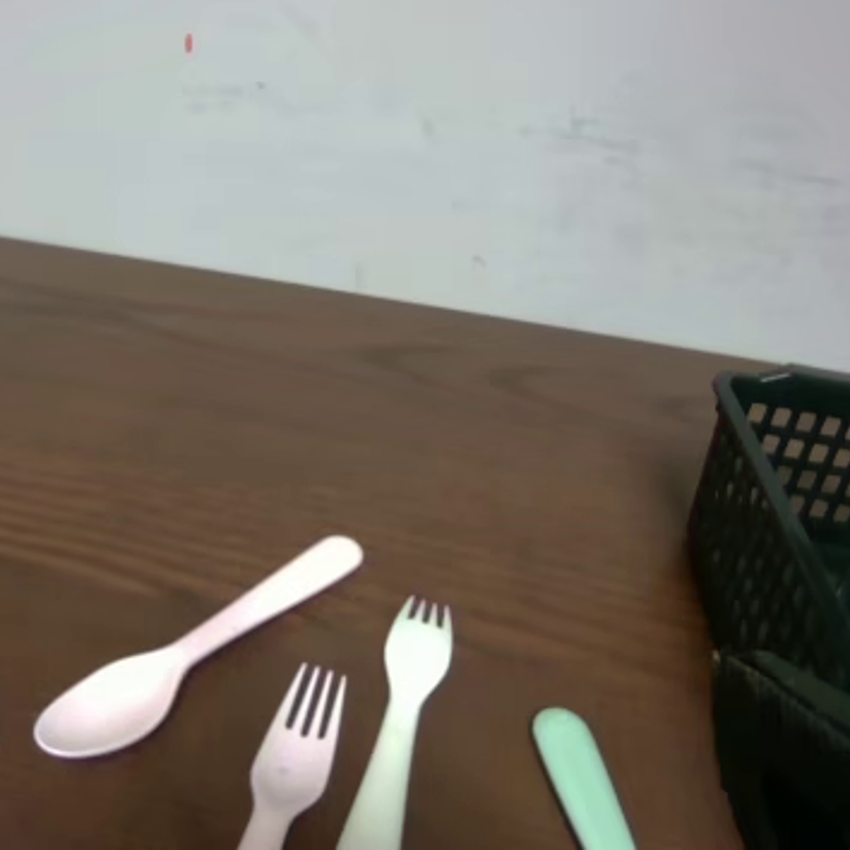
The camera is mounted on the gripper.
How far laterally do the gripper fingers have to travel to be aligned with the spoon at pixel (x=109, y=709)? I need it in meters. 0.081 m left
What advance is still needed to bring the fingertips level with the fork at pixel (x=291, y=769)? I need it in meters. 0.115 m
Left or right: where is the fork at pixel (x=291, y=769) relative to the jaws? left
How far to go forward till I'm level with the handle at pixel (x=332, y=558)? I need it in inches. 8.7 in
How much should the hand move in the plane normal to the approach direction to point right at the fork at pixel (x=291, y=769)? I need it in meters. 0.016 m left; 0.152 m down
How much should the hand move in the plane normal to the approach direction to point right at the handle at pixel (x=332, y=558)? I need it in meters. 0.004 m left; 0.141 m down
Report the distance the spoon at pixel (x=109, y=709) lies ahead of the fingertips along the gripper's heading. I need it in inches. 5.1 in
